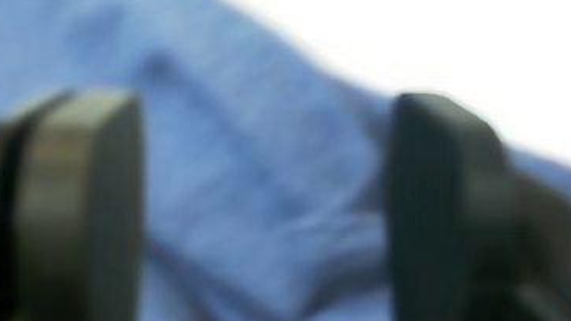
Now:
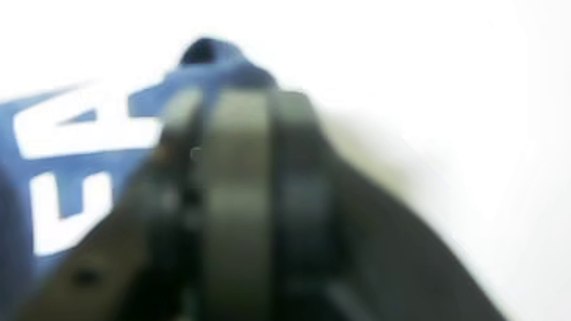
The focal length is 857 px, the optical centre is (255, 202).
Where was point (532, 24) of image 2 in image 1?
out of view
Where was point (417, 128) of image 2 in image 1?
out of view
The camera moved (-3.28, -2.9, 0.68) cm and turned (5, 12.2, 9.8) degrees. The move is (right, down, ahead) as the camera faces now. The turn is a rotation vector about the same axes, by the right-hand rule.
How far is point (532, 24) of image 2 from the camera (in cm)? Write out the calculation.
Match in image 1: out of view, so can't triangulate
Depth by eye ≈ 22.6 cm
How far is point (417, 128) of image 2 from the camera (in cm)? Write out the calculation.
Match in image 1: out of view, so can't triangulate
Depth by eye ≈ 23.5 cm
